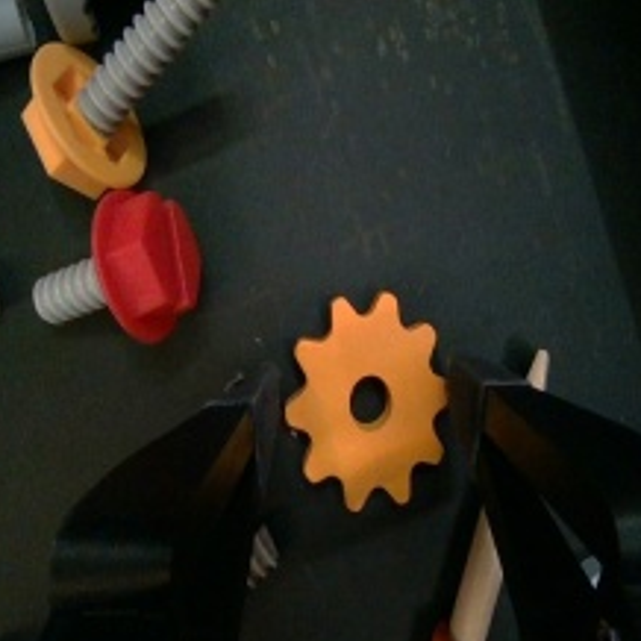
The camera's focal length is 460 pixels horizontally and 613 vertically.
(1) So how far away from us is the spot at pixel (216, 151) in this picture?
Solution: Roughly 0.144 m.
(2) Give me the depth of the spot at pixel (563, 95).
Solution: Roughly 0.149 m.
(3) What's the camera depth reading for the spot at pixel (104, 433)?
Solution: Roughly 0.143 m.
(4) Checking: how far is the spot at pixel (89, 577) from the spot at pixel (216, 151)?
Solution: Roughly 0.100 m.
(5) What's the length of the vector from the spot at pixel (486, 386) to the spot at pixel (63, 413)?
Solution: Roughly 0.123 m.
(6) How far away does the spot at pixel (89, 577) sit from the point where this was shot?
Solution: Roughly 0.071 m.
